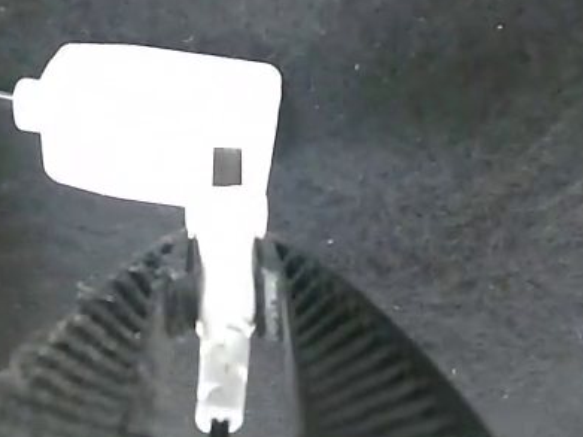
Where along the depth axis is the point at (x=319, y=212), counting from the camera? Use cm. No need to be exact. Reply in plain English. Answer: Roughly 17 cm from the viewpoint.
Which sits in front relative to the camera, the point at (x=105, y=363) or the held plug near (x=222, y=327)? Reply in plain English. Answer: The point at (x=105, y=363) is nearer.
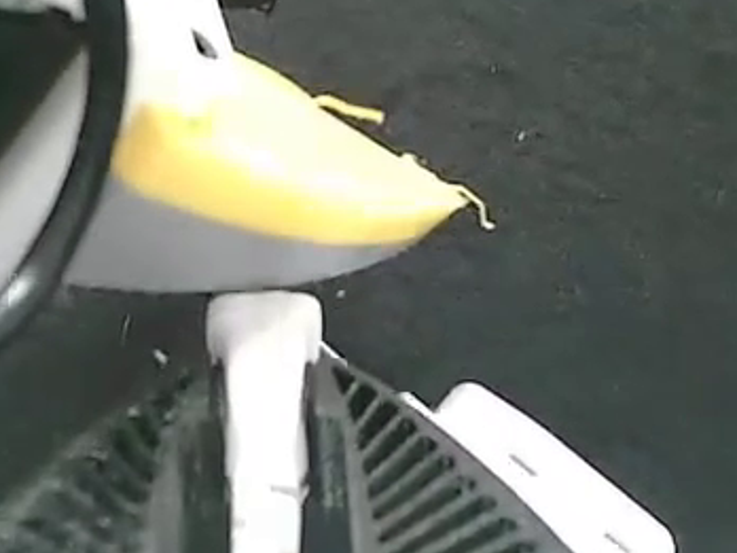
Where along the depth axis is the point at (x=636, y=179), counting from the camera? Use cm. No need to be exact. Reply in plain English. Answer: Roughly 23 cm from the viewpoint.
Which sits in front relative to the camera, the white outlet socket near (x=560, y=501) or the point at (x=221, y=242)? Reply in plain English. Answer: The point at (x=221, y=242) is nearer.
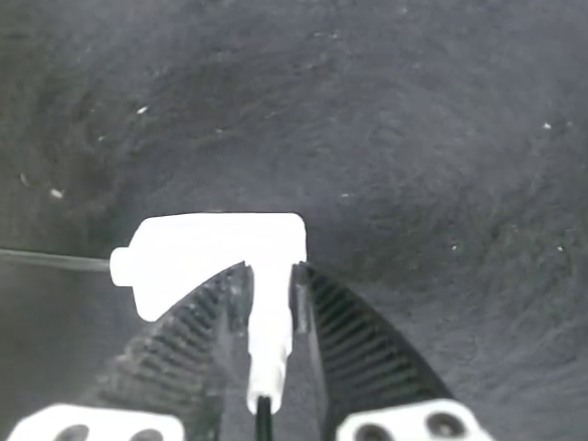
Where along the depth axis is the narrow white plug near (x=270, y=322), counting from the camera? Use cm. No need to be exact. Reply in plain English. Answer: Roughly 12 cm from the viewpoint.
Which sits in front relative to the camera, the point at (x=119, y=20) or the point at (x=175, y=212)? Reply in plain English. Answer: The point at (x=119, y=20) is nearer.
